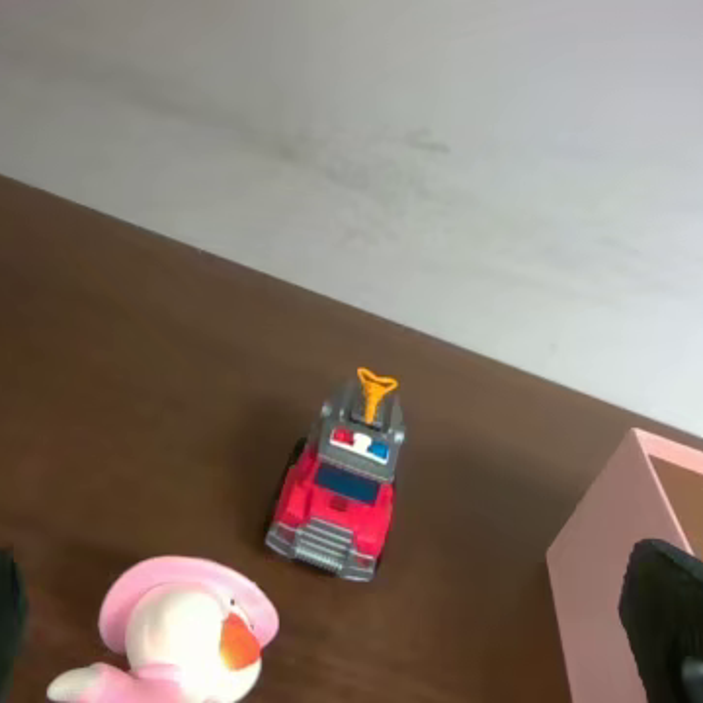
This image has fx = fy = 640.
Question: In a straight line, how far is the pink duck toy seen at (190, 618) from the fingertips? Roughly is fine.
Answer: around 15 cm

